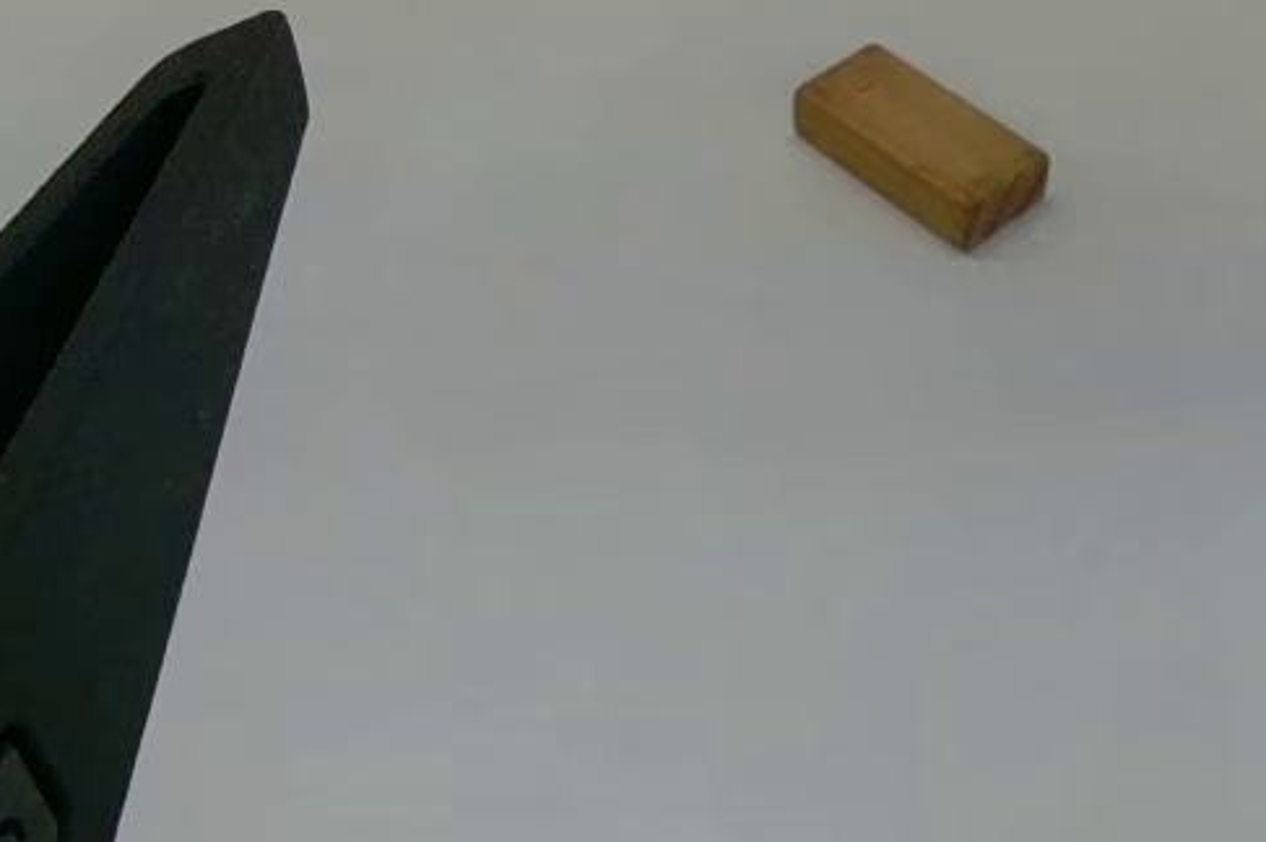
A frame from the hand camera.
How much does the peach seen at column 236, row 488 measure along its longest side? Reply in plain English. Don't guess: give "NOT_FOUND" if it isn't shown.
NOT_FOUND

